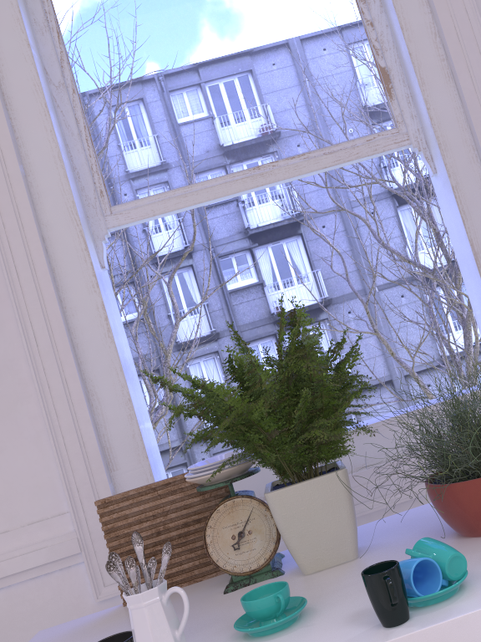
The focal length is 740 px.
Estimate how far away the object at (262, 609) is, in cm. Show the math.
Endpoints: (234, 627), (307, 600)
Physical size ~ 12.3 cm
Size in pixels = sqrt((307 - 234)**2 + (627 - 600)**2) = 78 px
Distance = focal length * physical size / size in pixels = 740 * 12.3 / 78 = 116.7 cm
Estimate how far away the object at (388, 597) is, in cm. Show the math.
Endpoints: (378, 562), (397, 626)
Physical size ~ 9.1 cm
Size in pixels = sqrt((397 - 378)**2 + (626 - 562)**2) = 67 px
Distance = focal length * physical size / size in pixels = 740 * 9.1 / 67 = 100.5 cm
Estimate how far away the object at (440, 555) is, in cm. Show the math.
Endpoints: (417, 541), (465, 574)
Physical size ~ 8.6 cm
Size in pixels = sqrt((465 - 417)**2 + (574 - 541)**2) = 58 px
Distance = focal length * physical size / size in pixels = 740 * 8.6 / 58 = 109.7 cm
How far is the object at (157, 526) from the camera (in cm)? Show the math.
Endpoints: (95, 502), (220, 501)
Physical size ~ 28.0 cm
Size in pixels = sqrt((220 - 95)**2 + (502 - 501)**2) = 125 px
Distance = focal length * physical size / size in pixels = 740 * 28.0 / 125 = 165.8 cm
